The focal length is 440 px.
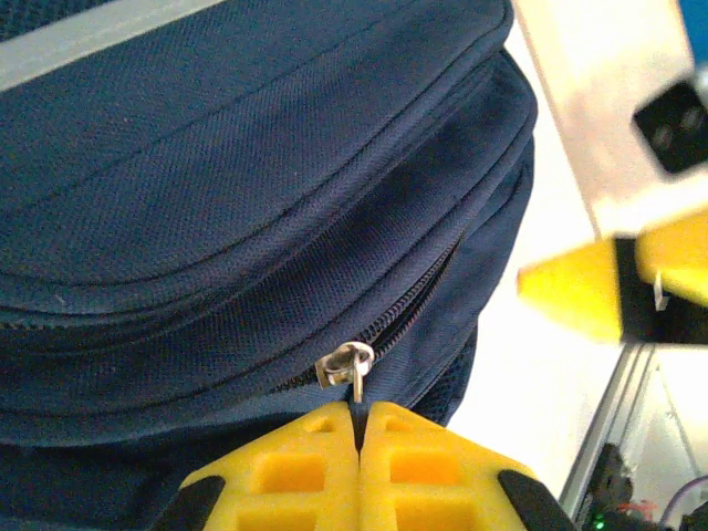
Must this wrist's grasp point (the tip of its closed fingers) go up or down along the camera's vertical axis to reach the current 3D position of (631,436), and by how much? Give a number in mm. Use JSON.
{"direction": "down", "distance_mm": 173}

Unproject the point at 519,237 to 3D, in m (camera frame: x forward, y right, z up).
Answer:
(0.412, 0.156, 0.026)

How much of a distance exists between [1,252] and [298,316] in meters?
0.048

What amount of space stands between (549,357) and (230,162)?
0.411 m

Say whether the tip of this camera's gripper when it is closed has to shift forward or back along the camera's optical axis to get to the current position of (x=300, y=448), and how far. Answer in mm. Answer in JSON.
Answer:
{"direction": "back", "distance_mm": 22}

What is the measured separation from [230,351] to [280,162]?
0.037 m

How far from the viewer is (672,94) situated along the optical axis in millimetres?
211

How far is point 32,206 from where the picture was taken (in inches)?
2.63

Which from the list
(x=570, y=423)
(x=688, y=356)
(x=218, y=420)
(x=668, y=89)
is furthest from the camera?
(x=688, y=356)

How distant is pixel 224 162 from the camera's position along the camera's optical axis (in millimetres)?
81

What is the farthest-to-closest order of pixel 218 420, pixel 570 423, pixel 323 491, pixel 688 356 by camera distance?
pixel 688 356 → pixel 570 423 → pixel 218 420 → pixel 323 491

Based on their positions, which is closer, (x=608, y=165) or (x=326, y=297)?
(x=326, y=297)

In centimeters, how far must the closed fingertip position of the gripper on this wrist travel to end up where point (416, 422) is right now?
1.7

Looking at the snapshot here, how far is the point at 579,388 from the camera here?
449mm

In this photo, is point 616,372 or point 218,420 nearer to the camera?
point 218,420

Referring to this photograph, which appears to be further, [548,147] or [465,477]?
[548,147]

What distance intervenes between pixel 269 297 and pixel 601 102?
1.836 feet

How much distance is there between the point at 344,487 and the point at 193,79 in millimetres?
75

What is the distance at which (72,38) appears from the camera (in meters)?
0.074

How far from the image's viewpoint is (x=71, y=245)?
0.066 m

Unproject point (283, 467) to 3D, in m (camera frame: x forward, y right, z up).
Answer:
(0.072, -0.012, -0.034)

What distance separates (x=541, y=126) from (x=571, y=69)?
98 millimetres

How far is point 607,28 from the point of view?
472mm

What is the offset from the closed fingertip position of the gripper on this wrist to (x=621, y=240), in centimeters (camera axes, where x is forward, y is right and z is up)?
(14.5, 14.6, 4.8)

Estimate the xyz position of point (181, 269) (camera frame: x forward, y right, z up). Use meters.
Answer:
(0.073, -0.029, -0.001)

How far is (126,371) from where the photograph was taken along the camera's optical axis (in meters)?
0.074

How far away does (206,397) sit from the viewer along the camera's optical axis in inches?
3.01
